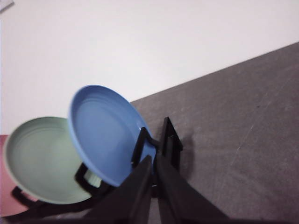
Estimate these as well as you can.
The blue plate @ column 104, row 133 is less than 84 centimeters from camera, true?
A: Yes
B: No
A: Yes
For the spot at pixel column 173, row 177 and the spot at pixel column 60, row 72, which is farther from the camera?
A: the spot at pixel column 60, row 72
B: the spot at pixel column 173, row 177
A: the spot at pixel column 60, row 72
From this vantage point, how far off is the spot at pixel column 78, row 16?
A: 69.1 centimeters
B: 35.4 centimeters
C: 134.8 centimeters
A: 69.1 centimeters
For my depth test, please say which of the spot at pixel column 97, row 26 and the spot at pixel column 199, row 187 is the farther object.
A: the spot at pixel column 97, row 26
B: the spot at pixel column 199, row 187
A: the spot at pixel column 97, row 26
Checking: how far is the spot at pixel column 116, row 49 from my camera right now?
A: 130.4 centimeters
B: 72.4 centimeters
B: 72.4 centimeters
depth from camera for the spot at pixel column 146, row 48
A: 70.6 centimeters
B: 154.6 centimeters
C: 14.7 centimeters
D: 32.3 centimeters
A: 70.6 centimeters
